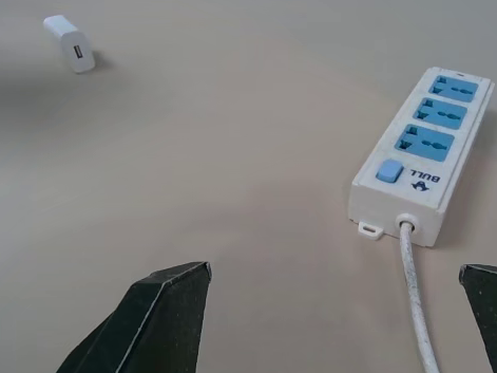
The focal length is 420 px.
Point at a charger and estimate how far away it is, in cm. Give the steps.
Position in the image: (71, 42)
Endpoints: (55, 16), (88, 71)
Apparent span = √((88 - 55)² + (71 - 16)²) = 64 px
Real span ≈ 6.2 cm
Depth = focal length · real span / apparent span = 420 · 6.2 / 64 = 40.7 cm
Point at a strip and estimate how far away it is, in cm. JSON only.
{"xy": [424, 157], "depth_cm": 26.5}
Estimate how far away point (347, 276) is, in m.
0.26
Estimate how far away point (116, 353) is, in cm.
6.1
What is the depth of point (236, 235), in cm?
28.5
